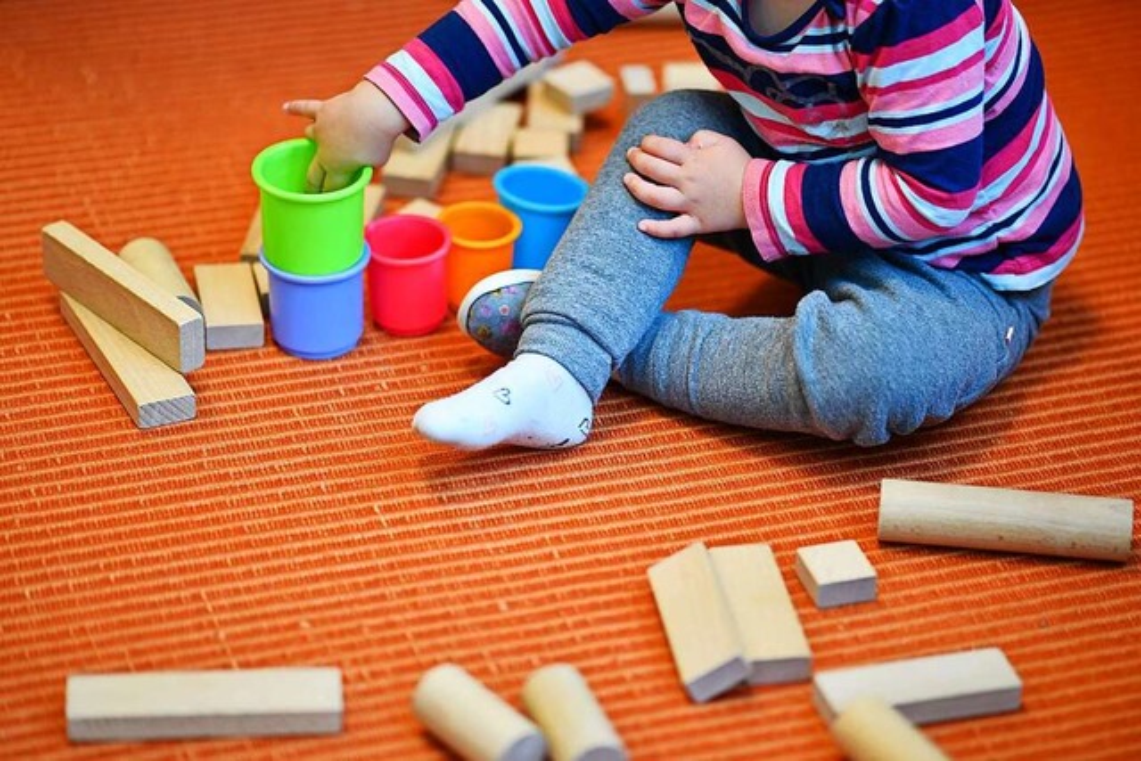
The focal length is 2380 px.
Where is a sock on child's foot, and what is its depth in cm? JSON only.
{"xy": [512, 409], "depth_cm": 147.2}
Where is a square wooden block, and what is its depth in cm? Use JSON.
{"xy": [837, 574], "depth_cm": 141.3}
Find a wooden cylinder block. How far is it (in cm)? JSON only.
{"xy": [1006, 519], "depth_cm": 145.4}
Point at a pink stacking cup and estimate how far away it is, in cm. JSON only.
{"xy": [407, 273], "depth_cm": 160.5}
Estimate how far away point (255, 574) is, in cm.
141.7
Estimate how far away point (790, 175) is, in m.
1.528
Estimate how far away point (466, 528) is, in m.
1.462
